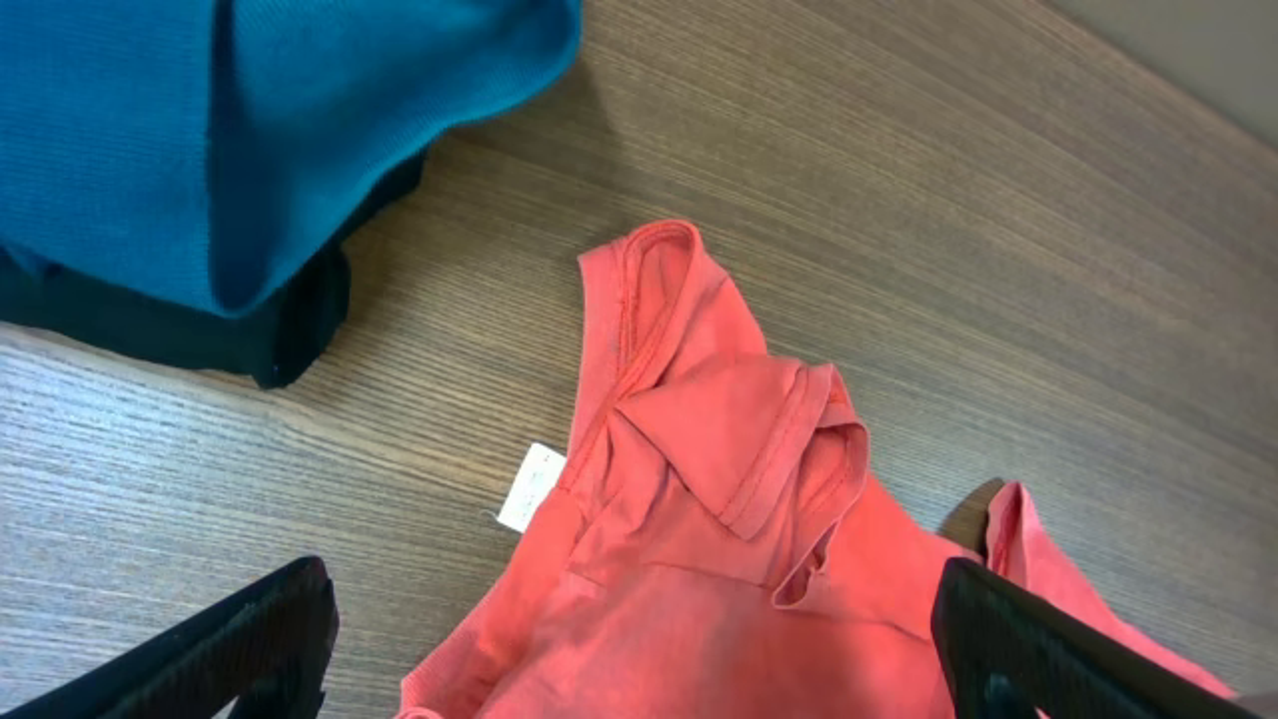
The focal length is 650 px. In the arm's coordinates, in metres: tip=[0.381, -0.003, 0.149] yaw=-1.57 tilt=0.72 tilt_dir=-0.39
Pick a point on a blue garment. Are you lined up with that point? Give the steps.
Blue garment: at (210, 118)
Spot straight below the gripper: (500, 528)
Error right in the image ≈ -0.082 m
Error up in the image ≈ 0.096 m
Image right, in the arm's axes = (cos(yaw), sin(yaw)) = (cos(-1.57), sin(-1.57)) = (0.001, -1.000)
Image up, in the arm's axes = (-sin(yaw), cos(yaw)) = (1.000, 0.001)
Move = error right · image right + error up · image up = -0.082 · (0.001, -1.000) + 0.096 · (1.000, 0.001) = (0.096, 0.082) m
Target = tip + move = (0.381, -0.003) + (0.096, 0.082) = (0.477, 0.079) m
Length of the move = √(0.096² + 0.082²) = 0.126 m
Lined up (within 0.02 m)? 0.126 ≥ 0.02, so no
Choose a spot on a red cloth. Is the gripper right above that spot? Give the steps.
Red cloth: at (715, 588)
Spot straight below the gripper: (500, 528)
Error right in the image ≈ 0.077 m
Error up in the image ≈ -0.021 m
Image right, in the arm's axes = (cos(yaw), sin(yaw)) = (cos(-1.57), sin(-1.57)) = (0.001, -1.000)
Image up, in the arm's axes = (-sin(yaw), cos(yaw)) = (1.000, 0.001)
Move = error right · image right + error up · image up = 0.077 · (0.001, -1.000) + (-0.021) · (1.000, 0.001) = (-0.021, -0.077) m
Target = tip + move = (0.381, -0.003) + (-0.021, -0.077) = (0.360, -0.080) m
Length of the move = √((-0.021)² + (-0.077)²) = 0.080 m
Lined up (within 0.02 m)? 0.080 ≥ 0.02, so no
